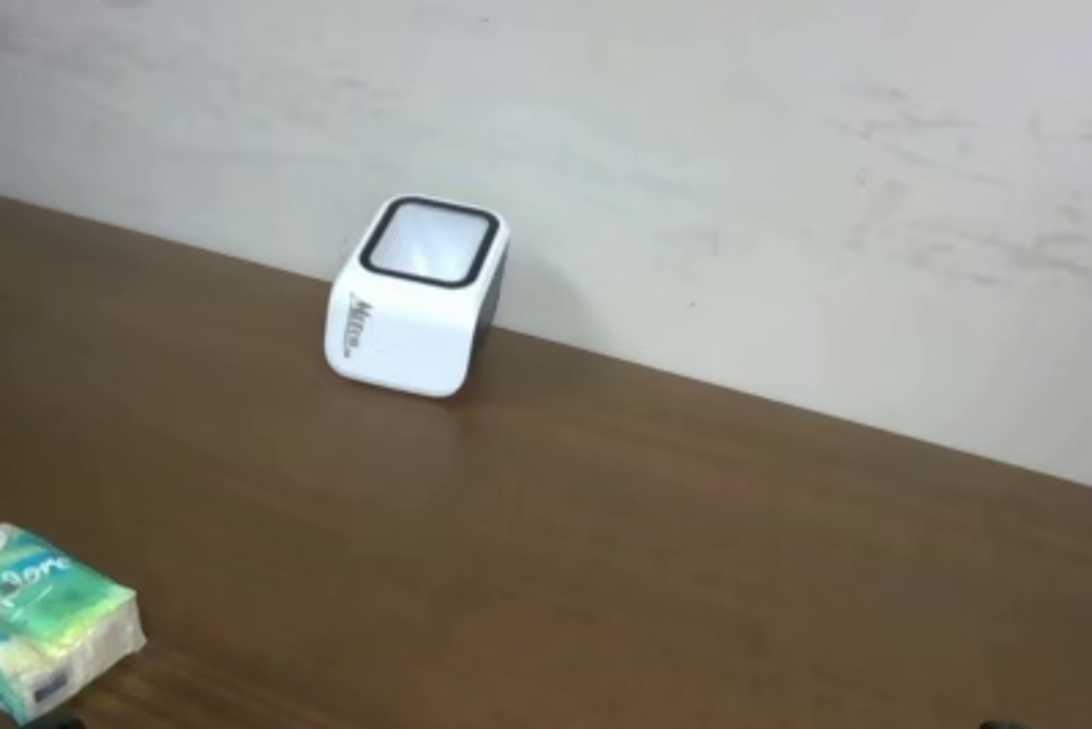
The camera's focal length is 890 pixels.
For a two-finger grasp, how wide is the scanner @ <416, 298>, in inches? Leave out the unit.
3.7
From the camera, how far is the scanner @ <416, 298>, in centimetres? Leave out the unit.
52.4
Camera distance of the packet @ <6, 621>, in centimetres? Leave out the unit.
29.4
